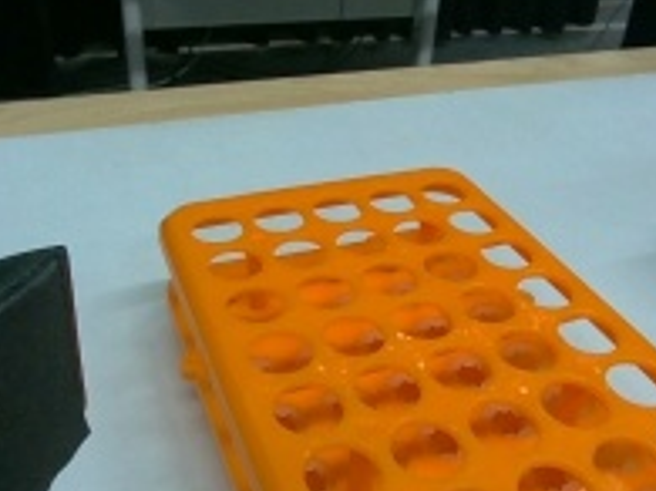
### Can you measure the orange plastic grid rack seen at (459, 401) to the surface at (321, 287)?
[a] 242 mm
[b] 124 mm
[c] 63 mm
c

### Now determine: the orange plastic grid rack seen at (459, 401) or the surface at (186, 425), which is farther from the camera?
[a] the surface at (186, 425)
[b] the orange plastic grid rack seen at (459, 401)
a

### Kindly provide the distance between the surface at (284, 122) and the surface at (230, 35).
[a] 946 mm
[b] 1925 mm
b

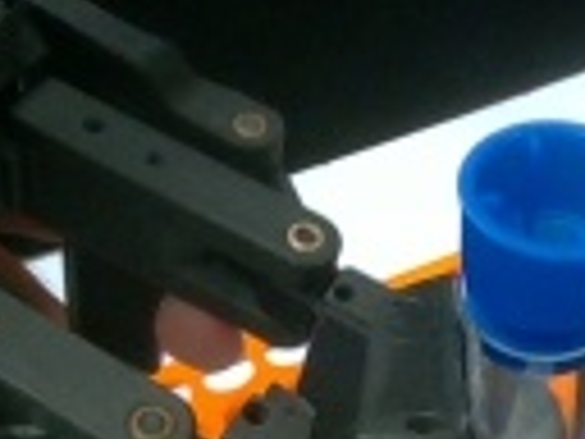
### Can you measure the surface at (189, 317) to the surface at (20, 112)?
[a] 48 mm
[b] 22 mm
a

### Now determine: the surface at (582, 98) or the surface at (29, 75), which is farther from the camera?
[a] the surface at (29, 75)
[b] the surface at (582, 98)
b

### Kindly provide the distance between the surface at (130, 57) and the surface at (582, 98).
[a] 430 mm
[b] 241 mm
a

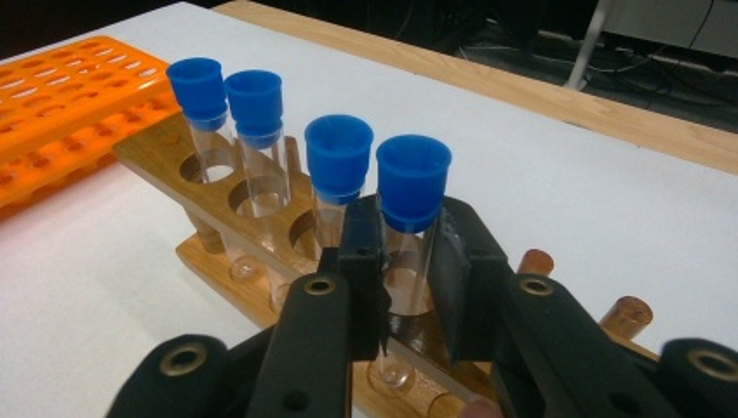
### Can you measure the surface at (596, 272) to the wooden rack seen at (176, 157)?
[a] 218 mm
[b] 125 mm
a

### Now determine: the surface at (463, 150) or the wooden rack seen at (176, 157), which is farther from the camera?
[a] the wooden rack seen at (176, 157)
[b] the surface at (463, 150)
b

### Kindly provide the distance between the surface at (335, 232) and the surface at (279, 124).
[a] 43 mm
[b] 74 mm
a

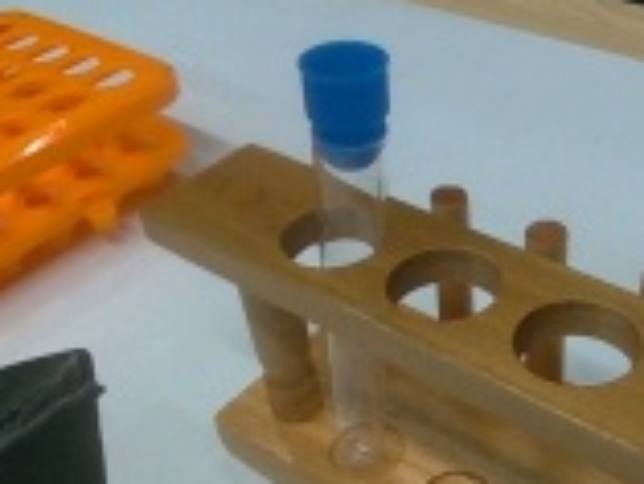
### Can you measure the wooden rack seen at (605, 440) to the surface at (182, 239)?
[a] 67 mm
[b] 43 mm
[c] 106 mm
c

### Now determine: the surface at (6, 182) or the wooden rack seen at (605, 440), which is farther from the camera?
[a] the wooden rack seen at (605, 440)
[b] the surface at (6, 182)
b

### Kindly provide the distance between the surface at (568, 190) and the surface at (559, 457).
[a] 34 mm
[b] 89 mm
[c] 145 mm
[d] 55 mm
c

